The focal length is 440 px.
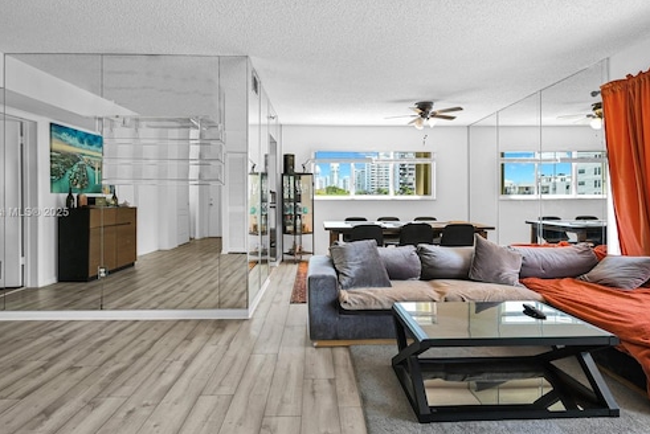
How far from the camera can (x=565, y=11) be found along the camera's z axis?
134 inches

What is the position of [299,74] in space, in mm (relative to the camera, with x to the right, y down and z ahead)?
(-292, -1653, 5124)

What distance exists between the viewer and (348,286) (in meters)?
3.77

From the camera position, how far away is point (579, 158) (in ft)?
17.0

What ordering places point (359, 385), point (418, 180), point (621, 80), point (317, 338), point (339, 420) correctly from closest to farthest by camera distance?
point (339, 420) → point (359, 385) → point (317, 338) → point (621, 80) → point (418, 180)

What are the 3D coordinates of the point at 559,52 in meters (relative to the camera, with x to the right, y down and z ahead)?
(2.33, -1.64, 4.41)

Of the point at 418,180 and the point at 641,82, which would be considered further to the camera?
the point at 418,180

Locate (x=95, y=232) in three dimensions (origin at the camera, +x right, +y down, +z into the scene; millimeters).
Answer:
(-2269, 150, 4378)

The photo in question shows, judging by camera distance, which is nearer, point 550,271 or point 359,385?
point 359,385

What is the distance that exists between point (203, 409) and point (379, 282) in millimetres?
1848

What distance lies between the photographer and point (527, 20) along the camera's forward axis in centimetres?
359

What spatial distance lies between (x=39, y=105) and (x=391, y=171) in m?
5.95

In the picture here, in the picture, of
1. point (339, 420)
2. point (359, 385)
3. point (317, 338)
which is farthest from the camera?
point (317, 338)

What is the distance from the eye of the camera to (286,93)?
603cm

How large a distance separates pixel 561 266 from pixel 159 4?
164 inches

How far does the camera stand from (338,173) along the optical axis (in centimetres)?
869

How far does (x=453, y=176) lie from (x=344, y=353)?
20.2 ft

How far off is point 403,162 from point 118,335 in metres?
6.22

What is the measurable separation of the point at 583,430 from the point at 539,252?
7.91 ft

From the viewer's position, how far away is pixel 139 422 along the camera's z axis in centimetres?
229

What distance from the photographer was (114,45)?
405 centimetres

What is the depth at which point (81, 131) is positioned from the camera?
442 cm

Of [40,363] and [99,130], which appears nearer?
[40,363]
